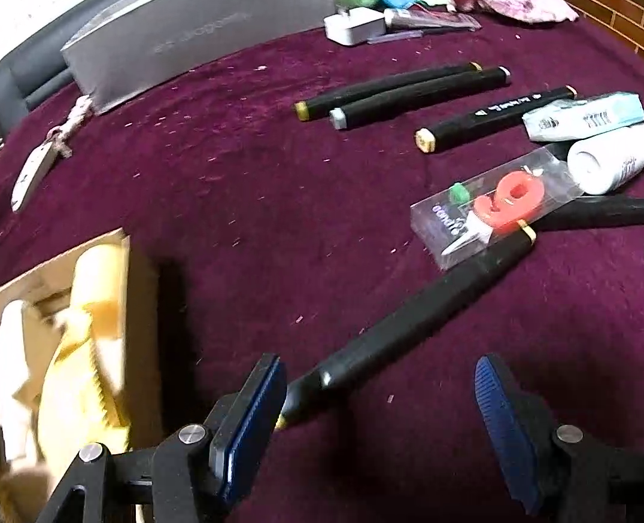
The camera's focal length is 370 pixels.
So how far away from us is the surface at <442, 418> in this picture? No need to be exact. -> 13 cm
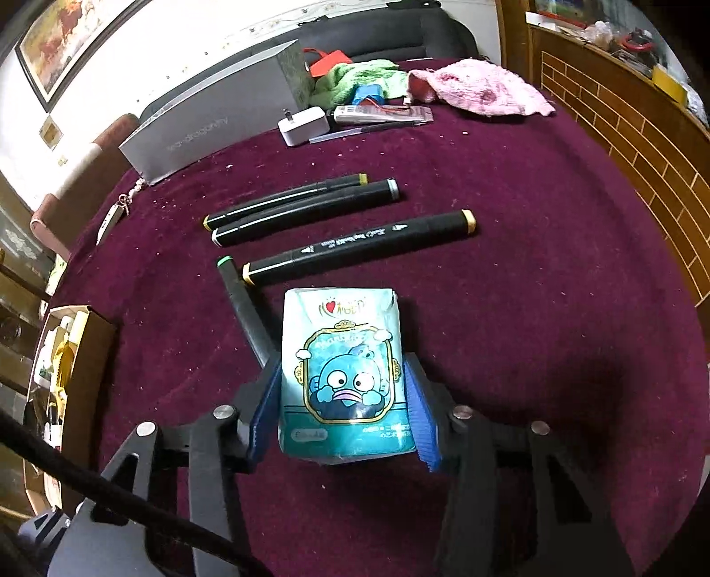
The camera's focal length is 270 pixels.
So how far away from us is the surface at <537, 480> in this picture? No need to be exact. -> 4 cm
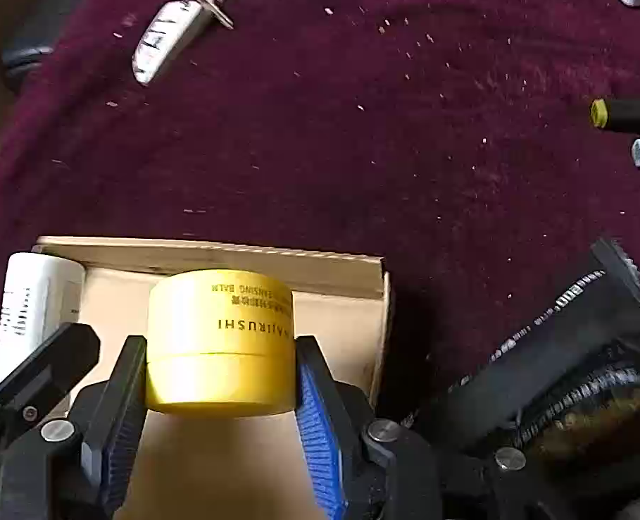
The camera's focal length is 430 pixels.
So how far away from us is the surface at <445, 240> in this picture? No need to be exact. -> 20 cm
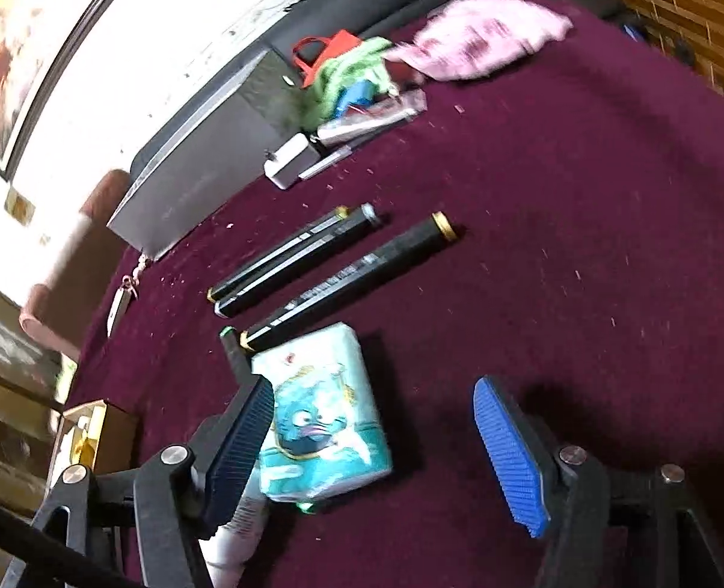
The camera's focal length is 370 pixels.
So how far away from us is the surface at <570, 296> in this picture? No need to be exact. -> 13 cm
